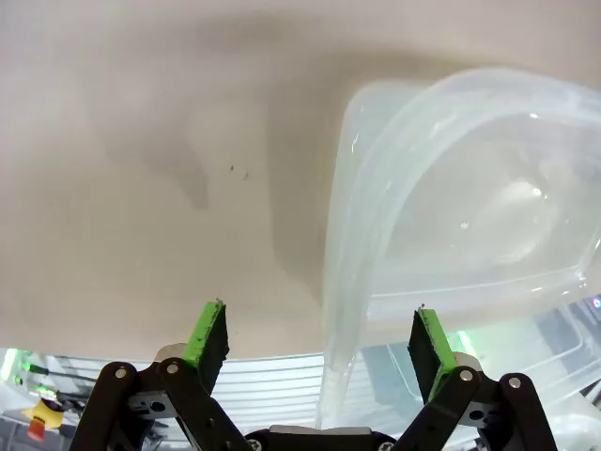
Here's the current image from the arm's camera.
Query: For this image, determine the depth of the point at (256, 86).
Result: Approximately 14.2 centimetres.
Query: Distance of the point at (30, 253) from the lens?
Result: Close to 17.1 centimetres.
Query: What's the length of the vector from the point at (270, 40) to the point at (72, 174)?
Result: They're about 12.1 centimetres apart.
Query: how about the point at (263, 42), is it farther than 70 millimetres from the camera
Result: Yes
